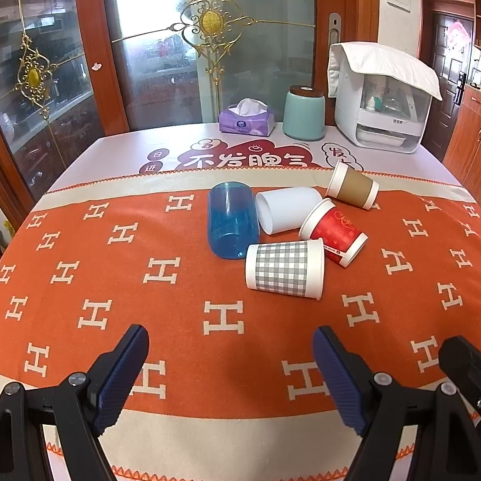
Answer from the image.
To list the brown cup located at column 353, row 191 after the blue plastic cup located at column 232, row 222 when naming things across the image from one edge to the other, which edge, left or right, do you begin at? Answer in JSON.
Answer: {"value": "left"}
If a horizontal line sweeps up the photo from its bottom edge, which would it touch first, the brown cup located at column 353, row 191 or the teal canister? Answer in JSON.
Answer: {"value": "the brown cup"}
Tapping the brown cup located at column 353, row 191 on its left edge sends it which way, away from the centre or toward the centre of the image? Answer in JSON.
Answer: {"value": "away from the centre"}
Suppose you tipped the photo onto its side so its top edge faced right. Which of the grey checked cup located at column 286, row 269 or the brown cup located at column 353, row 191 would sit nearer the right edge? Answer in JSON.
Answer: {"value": "the brown cup"}
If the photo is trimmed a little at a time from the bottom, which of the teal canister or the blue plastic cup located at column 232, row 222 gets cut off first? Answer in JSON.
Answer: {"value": "the blue plastic cup"}
